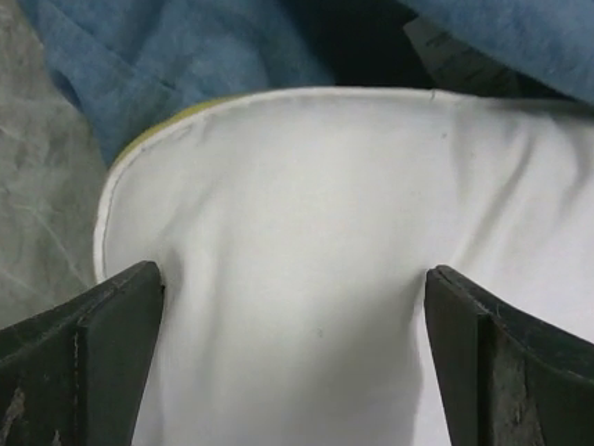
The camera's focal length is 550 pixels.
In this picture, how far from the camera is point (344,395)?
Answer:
The z-distance from the camera to point (344,395) is 0.158 m.
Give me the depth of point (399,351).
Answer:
Measured from the camera, point (399,351) is 0.158 m away.
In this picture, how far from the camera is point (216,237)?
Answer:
From where the picture was taken, point (216,237) is about 0.160 m away.
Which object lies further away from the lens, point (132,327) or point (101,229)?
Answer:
When point (132,327) and point (101,229) are compared by camera distance, the farther is point (101,229).
